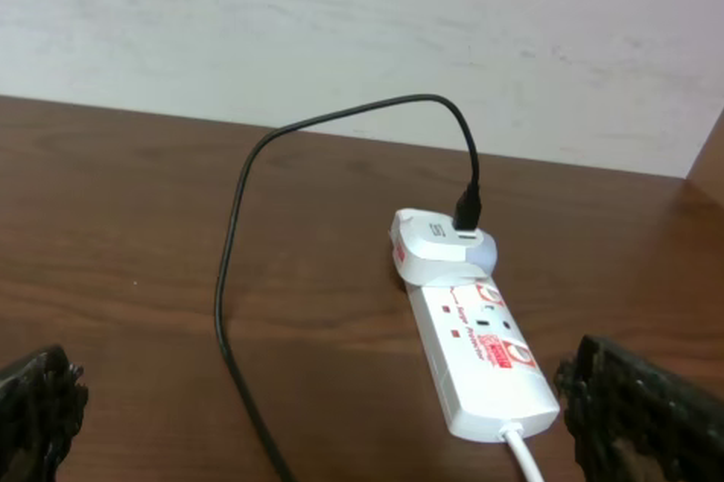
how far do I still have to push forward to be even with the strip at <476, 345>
6.5 inches
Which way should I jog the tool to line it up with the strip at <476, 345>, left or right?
Right
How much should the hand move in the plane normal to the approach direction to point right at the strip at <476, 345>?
3.9 inches right / 5.1 inches down
